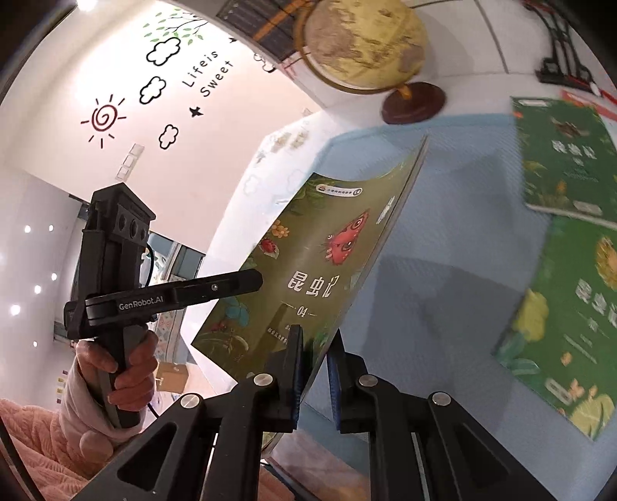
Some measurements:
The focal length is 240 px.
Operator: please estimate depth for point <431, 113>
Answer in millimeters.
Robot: Somewhere near 279 mm.
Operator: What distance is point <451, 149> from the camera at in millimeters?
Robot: 239 mm, roughly.
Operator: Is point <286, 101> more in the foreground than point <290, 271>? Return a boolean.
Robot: False
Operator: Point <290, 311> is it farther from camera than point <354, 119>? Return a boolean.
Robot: False
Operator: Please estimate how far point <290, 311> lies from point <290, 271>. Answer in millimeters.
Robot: Around 34 mm.
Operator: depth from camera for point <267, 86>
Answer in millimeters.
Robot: Around 1427 mm.
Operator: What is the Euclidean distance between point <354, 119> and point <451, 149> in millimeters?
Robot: It comes to 262 mm.
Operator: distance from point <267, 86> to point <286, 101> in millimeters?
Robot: I get 215 mm.
